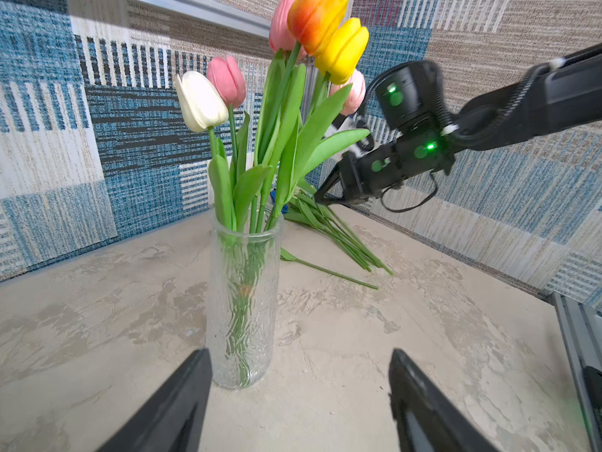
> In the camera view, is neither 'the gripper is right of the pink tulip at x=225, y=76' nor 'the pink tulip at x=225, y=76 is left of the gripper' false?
Yes.
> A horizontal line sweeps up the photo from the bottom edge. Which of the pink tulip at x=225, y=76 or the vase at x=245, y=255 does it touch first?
The vase.
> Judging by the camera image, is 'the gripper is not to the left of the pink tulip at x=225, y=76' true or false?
True.
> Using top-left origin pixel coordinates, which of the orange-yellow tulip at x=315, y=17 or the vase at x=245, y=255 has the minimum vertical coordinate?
The orange-yellow tulip.
